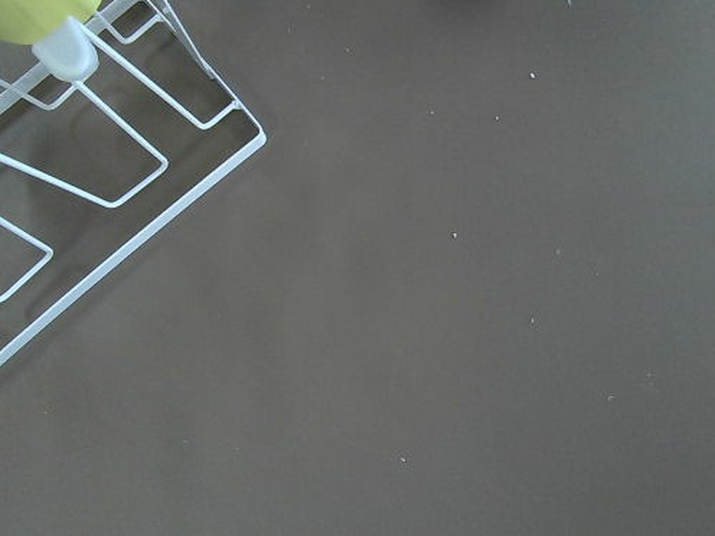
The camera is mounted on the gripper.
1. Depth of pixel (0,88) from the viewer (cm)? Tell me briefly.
The camera is separated from pixel (0,88) by 41.8 cm.
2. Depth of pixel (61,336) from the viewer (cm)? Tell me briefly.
The camera is separated from pixel (61,336) by 39.9 cm.
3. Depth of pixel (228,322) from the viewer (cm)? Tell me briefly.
The camera is separated from pixel (228,322) by 39.6 cm.
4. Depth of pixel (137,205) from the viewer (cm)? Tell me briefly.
The camera is separated from pixel (137,205) by 40.8 cm.
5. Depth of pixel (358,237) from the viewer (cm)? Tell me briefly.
The camera is separated from pixel (358,237) by 40.0 cm.
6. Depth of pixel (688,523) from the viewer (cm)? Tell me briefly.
The camera is separated from pixel (688,523) by 37.0 cm.
